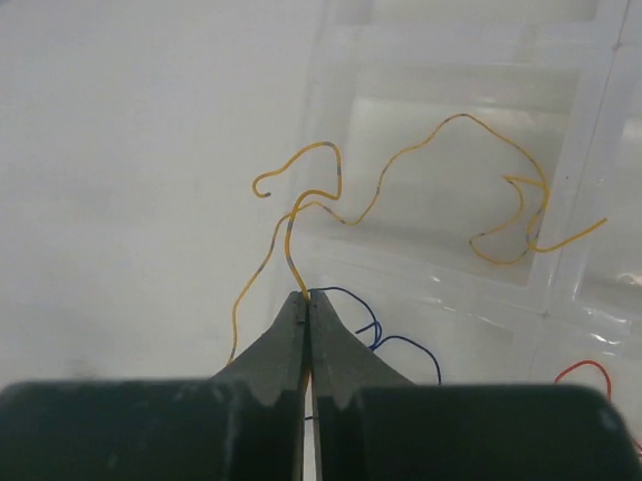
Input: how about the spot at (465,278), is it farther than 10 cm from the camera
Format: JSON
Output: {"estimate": true}
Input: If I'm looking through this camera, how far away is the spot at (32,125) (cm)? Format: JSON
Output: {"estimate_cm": 53.1}
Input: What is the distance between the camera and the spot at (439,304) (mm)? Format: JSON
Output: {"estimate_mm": 234}
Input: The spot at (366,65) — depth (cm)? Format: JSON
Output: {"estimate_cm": 26.4}
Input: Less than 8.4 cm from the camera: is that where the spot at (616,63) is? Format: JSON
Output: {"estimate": false}
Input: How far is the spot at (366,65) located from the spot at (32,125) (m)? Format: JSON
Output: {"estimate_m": 0.470}
